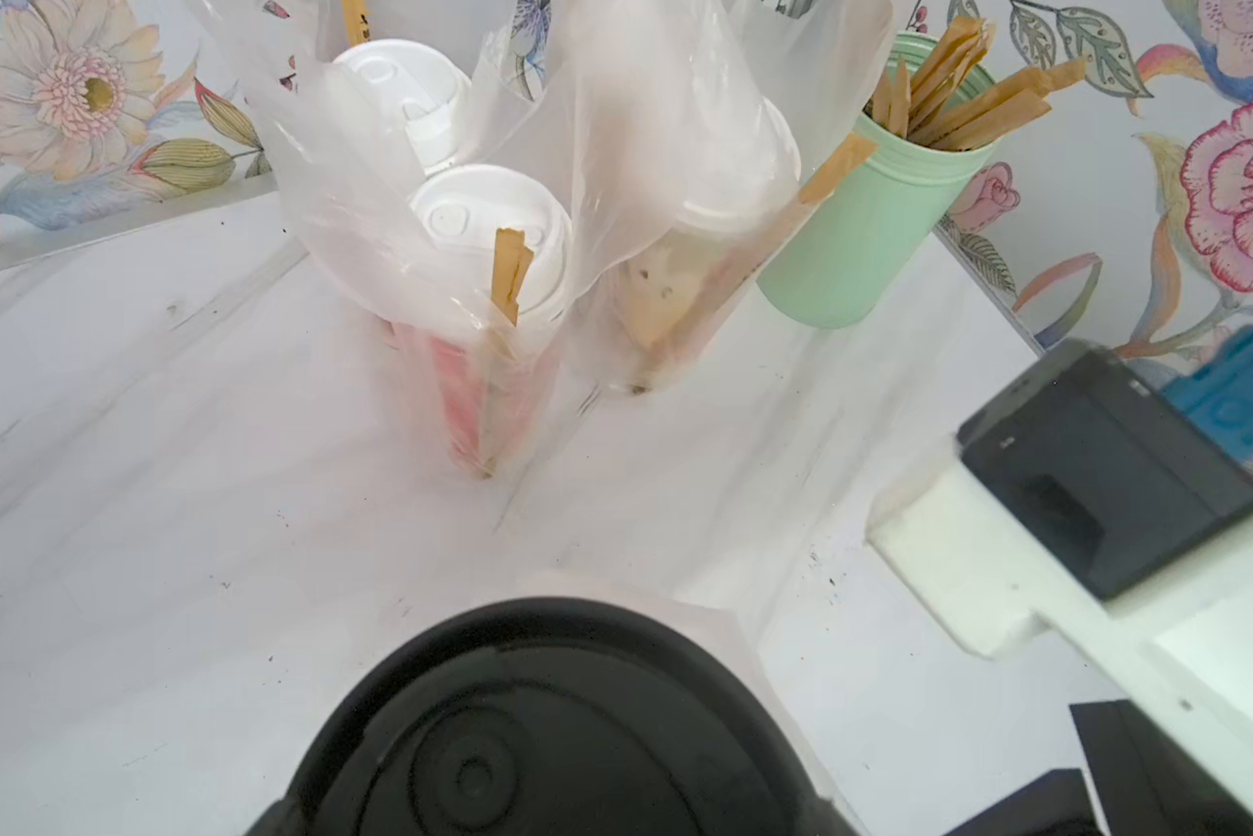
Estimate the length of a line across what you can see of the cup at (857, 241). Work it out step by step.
Real size ≈ 14.2 cm
Edges: (807, 324), (918, 145)
Size in the image = √((918 - 807)² + (324 - 145)²) = 211 px
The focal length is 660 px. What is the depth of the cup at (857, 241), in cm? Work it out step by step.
Depth = focal length × real size / size in the image = 660 × 14.2 / 211 = 44.4 cm
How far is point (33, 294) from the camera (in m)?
0.468
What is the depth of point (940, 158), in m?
0.380
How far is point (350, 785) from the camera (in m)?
0.093
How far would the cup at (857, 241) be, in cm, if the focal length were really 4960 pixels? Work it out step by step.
Depth = focal length × real size / size in the image = 4960 × 14.2 / 211 = 333.8 cm
